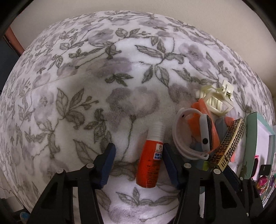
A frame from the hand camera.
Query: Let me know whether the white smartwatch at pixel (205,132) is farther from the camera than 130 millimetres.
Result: No.
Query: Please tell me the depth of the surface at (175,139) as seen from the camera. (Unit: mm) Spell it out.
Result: One hundred seventeen millimetres.
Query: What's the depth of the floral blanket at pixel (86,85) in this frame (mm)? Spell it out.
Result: One hundred thirty-nine millimetres.
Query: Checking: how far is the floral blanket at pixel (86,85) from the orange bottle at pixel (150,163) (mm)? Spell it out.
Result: One hundred thirty-five millimetres.
